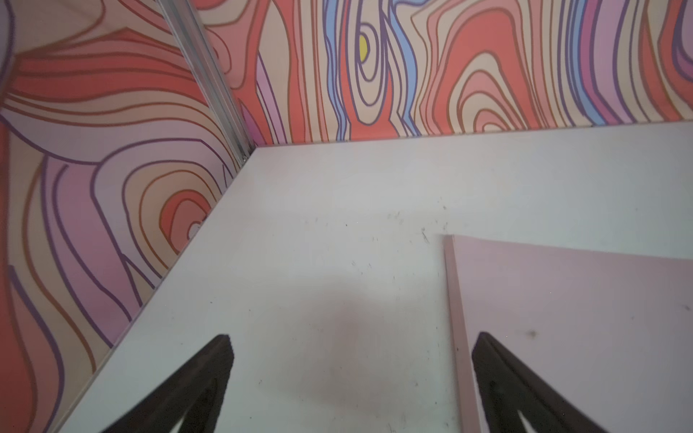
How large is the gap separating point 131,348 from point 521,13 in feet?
1.953

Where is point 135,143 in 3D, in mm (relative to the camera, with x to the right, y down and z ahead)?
(-285, -87, 322)

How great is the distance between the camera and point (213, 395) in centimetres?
8.4

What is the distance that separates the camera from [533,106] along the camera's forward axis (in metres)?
0.397

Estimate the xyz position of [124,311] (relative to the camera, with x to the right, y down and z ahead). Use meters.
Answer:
(-0.285, 0.117, 0.307)

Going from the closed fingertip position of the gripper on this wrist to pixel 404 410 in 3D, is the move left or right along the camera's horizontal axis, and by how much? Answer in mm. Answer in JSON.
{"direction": "right", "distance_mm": 41}

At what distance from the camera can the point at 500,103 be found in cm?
40.4

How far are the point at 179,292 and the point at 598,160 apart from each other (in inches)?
21.35

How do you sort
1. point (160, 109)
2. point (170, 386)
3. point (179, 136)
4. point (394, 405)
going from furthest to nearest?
1. point (179, 136)
2. point (160, 109)
3. point (394, 405)
4. point (170, 386)

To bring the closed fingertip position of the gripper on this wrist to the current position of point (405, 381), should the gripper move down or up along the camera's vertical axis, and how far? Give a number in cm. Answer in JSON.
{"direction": "down", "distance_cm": 7.1}

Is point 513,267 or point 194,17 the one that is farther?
point 194,17

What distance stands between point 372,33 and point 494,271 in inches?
14.01

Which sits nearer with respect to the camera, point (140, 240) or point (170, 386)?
point (170, 386)

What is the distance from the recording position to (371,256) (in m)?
0.269

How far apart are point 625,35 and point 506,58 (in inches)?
5.62

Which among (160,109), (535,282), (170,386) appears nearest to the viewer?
(170,386)

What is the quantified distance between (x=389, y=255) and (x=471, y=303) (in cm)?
8.8

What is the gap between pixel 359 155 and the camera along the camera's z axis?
410mm

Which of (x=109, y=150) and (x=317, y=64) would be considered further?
(x=317, y=64)

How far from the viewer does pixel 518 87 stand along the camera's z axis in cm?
38.5

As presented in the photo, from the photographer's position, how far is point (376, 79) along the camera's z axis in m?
0.411

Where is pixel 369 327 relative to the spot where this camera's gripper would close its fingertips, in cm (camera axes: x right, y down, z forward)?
(1.9, 4.6, 12.3)

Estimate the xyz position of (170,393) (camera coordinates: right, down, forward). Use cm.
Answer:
(-4.9, 4.6, 6.6)

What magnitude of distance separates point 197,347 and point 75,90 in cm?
29.0

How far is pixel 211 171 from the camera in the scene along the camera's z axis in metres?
0.451

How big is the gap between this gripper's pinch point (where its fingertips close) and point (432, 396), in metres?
0.128

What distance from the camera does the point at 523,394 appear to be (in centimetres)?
6.8
